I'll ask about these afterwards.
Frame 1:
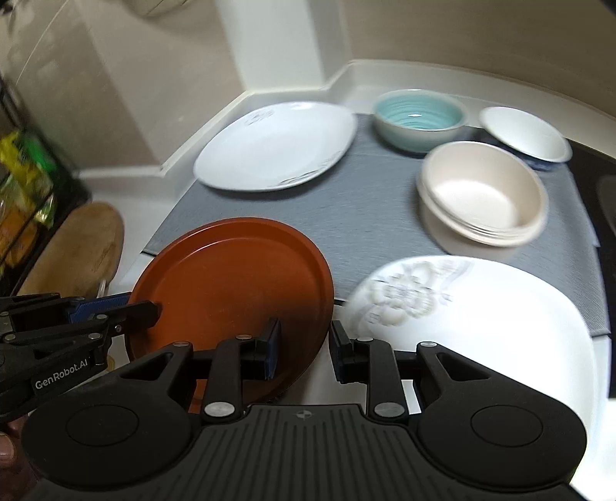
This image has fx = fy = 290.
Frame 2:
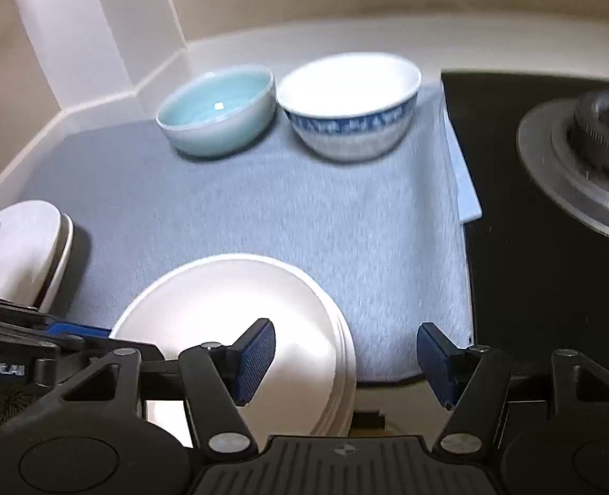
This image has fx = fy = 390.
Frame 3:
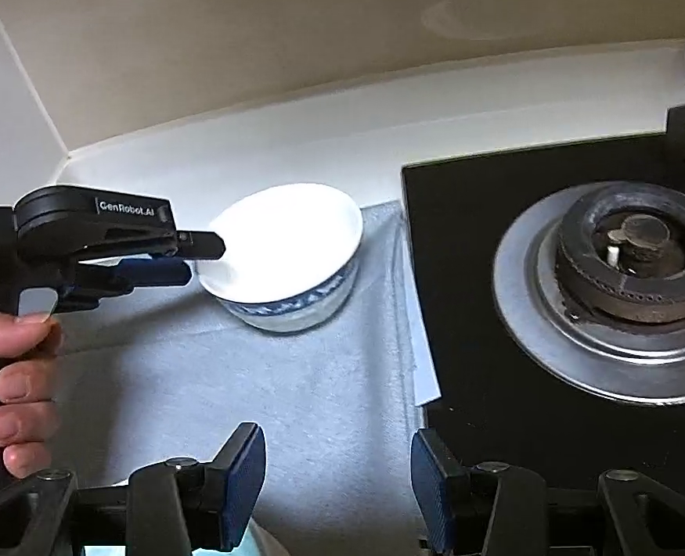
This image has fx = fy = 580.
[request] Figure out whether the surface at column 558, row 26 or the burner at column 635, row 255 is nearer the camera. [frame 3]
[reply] burner at column 635, row 255
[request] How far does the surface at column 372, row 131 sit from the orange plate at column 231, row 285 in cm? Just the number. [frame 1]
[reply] 30.4
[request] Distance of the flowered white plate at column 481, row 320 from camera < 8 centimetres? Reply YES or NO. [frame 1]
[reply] NO
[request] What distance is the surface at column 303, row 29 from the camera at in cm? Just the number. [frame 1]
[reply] 32.1
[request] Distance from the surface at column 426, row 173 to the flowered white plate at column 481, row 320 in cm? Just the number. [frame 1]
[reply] 13.1
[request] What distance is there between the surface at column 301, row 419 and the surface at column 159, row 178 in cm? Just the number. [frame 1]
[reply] 37.3
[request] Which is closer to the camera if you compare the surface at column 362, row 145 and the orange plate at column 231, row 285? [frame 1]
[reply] orange plate at column 231, row 285
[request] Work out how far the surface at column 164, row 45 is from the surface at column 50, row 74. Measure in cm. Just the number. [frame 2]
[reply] 17.7
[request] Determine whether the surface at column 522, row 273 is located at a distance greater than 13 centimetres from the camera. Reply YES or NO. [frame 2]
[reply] YES
